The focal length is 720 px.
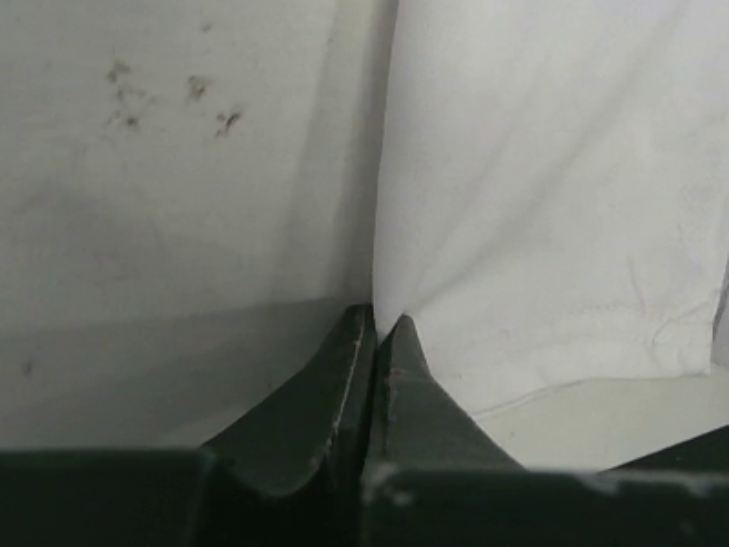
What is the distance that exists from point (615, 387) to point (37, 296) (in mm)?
170

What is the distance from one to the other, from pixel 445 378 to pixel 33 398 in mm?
88

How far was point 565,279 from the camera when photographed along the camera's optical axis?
0.179 m

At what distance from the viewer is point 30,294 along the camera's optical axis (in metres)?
0.114

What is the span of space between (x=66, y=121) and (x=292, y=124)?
0.120ft

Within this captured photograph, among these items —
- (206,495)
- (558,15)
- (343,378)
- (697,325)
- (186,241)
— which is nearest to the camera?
(206,495)

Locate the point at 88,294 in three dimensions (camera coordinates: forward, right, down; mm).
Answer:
(119, -45, 3)

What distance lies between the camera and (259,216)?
0.423ft

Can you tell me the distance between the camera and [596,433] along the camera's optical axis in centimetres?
22.5

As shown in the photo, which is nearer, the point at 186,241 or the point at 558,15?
the point at 186,241

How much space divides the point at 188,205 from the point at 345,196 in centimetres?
3.0

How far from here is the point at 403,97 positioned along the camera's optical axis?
5.19 inches

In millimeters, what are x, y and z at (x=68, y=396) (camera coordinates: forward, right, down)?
(125, -50, 21)

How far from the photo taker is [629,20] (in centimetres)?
15.7

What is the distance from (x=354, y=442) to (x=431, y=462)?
0.046 ft

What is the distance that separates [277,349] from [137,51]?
6.3 cm

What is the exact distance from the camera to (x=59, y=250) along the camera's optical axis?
11.3 cm

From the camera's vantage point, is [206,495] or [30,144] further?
[30,144]

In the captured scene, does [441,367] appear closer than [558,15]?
No

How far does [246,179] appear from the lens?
124 millimetres

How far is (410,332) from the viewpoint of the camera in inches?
5.01

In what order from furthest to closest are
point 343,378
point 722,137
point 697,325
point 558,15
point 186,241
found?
point 697,325
point 722,137
point 558,15
point 186,241
point 343,378

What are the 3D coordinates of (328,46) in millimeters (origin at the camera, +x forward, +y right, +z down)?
(122, -6, -39)
